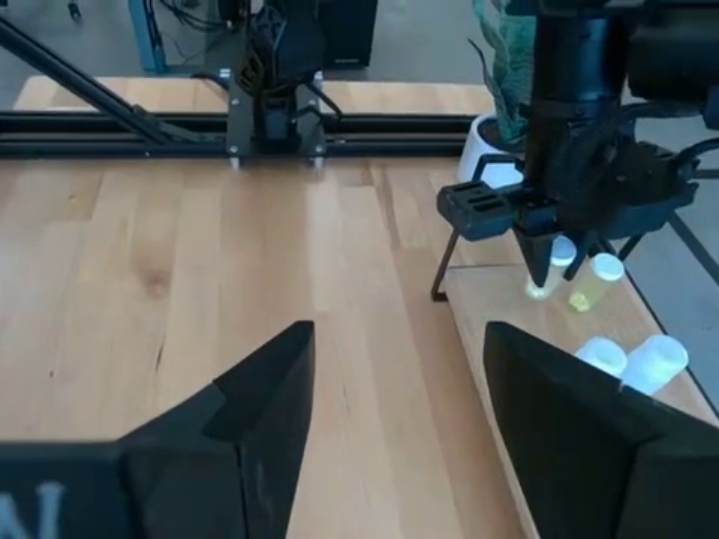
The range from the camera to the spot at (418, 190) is 62.8 cm.
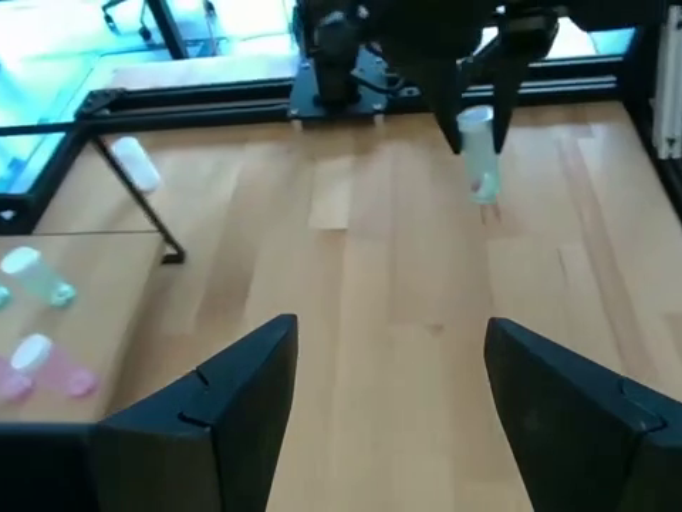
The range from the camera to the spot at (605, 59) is 58.6 cm.
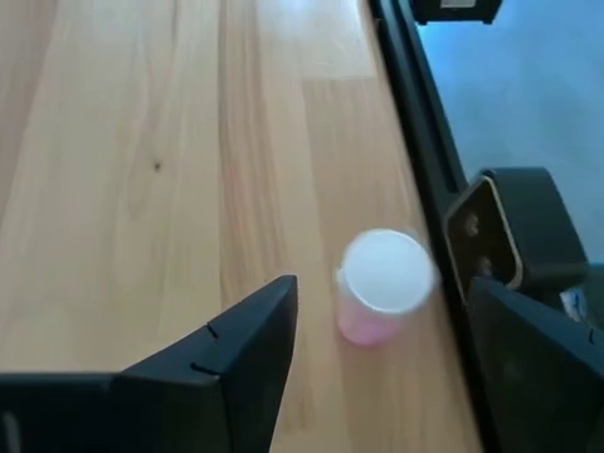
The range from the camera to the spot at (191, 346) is 7.1 cm.
